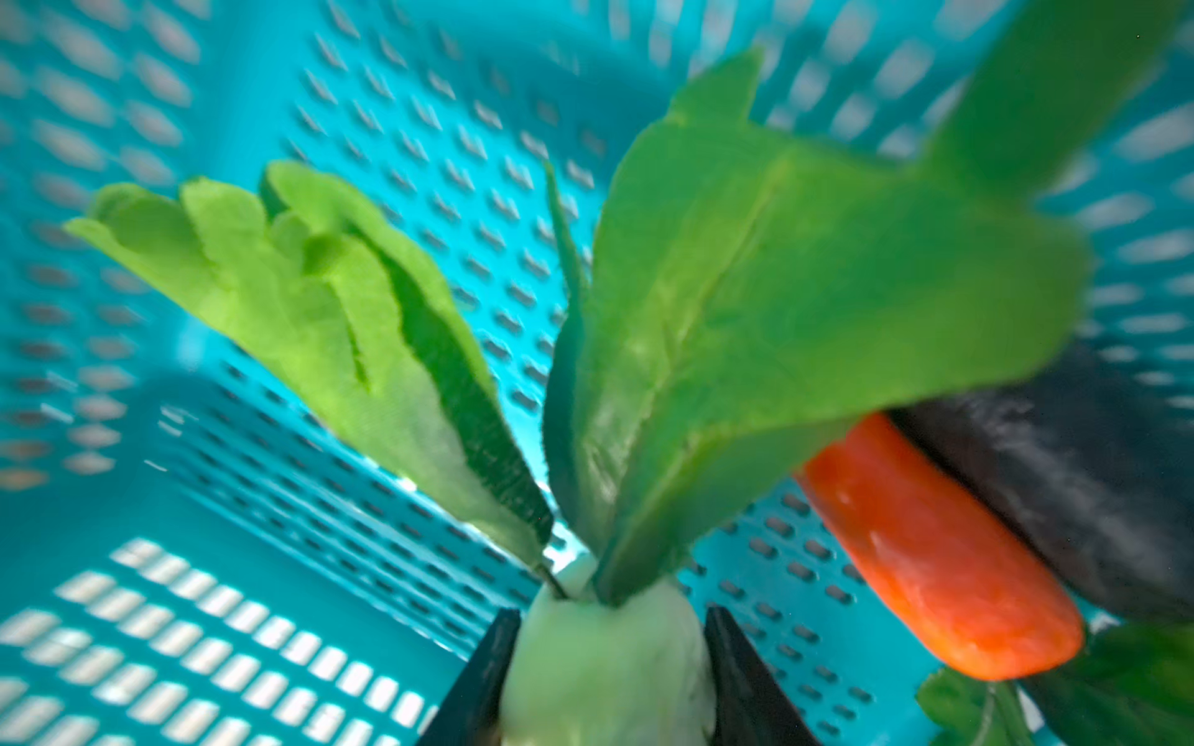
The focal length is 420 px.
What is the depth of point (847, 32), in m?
0.079
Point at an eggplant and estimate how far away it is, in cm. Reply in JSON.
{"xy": [1067, 449], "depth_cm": 8.9}
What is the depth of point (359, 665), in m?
0.151
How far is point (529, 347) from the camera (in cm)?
13.4
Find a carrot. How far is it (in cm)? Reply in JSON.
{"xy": [951, 571], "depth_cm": 10.1}
